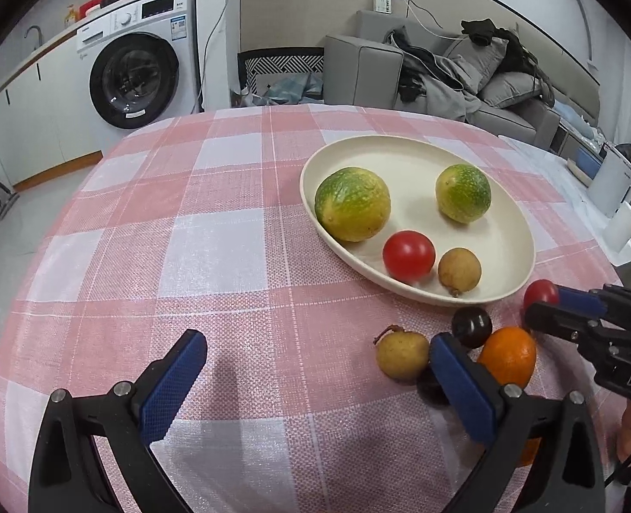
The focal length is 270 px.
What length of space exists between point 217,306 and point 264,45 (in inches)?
66.97

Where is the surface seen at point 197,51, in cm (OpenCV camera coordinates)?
(-51.1, -88.3, 80.4)

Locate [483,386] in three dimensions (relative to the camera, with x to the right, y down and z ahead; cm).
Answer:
(5.4, 4.2, 6.5)

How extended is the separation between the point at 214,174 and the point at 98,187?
5.89 inches

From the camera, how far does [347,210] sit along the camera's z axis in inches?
5.68

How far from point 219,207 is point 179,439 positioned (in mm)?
167

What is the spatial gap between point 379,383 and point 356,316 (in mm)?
40

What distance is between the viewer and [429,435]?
0.330 ft

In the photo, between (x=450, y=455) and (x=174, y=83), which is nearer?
(x=450, y=455)

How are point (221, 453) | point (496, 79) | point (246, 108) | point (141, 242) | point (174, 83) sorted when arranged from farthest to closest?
1. point (496, 79)
2. point (174, 83)
3. point (246, 108)
4. point (141, 242)
5. point (221, 453)

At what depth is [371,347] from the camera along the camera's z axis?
0.437 feet

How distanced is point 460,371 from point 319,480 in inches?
3.07

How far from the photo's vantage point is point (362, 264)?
133 mm

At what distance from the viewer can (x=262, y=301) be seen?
148 millimetres

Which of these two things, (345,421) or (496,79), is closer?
(345,421)

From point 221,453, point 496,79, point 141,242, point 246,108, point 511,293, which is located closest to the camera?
point 221,453

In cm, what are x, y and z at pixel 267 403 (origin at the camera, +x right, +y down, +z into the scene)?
(-2.3, 7.0, 11.1)

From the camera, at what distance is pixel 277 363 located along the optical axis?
0.409ft

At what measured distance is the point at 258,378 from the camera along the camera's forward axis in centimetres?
11.9

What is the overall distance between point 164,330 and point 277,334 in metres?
0.07

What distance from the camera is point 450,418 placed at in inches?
4.17

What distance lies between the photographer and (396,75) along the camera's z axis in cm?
82.0

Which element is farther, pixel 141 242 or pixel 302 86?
pixel 302 86
